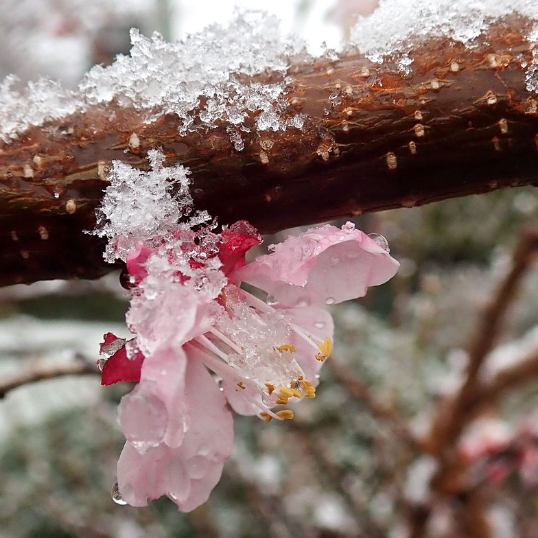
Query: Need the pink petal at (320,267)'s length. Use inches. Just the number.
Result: 0.6
